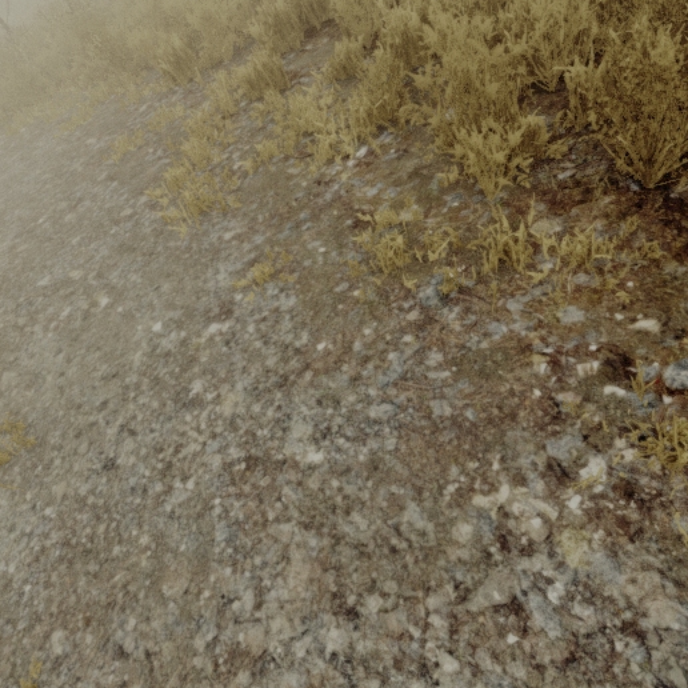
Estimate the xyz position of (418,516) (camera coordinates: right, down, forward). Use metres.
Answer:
(0.26, 0.61, 1.47)

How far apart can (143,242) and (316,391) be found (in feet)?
7.72

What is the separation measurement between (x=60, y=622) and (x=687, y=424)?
2.43 metres

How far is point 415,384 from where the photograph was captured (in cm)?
178

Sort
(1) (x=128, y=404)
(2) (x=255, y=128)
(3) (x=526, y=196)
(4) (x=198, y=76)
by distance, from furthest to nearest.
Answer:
(4) (x=198, y=76)
(2) (x=255, y=128)
(1) (x=128, y=404)
(3) (x=526, y=196)

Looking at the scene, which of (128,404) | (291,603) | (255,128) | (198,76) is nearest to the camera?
(291,603)

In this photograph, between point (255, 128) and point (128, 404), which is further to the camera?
point (255, 128)

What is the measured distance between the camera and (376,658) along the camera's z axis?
1263 mm

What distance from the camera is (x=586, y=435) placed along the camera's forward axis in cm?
143

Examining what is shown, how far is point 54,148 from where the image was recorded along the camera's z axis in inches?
241

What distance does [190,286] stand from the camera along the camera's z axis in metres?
2.84

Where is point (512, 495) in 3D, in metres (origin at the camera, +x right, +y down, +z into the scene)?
(0.56, 0.51, 1.40)

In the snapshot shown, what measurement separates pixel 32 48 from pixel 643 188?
12.6 m

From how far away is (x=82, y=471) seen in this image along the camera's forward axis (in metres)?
2.19

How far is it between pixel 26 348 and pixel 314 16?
173 inches

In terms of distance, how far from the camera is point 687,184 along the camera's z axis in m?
1.88

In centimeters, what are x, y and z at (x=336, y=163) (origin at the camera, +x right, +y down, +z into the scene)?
(-5, -126, 306)

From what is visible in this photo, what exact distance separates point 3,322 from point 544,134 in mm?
4171

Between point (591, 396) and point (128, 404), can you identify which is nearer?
point (591, 396)

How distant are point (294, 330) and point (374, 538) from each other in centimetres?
113

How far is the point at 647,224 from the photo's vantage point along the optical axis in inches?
72.2

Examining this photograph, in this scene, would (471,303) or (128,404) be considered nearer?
(471,303)

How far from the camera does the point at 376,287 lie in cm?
219
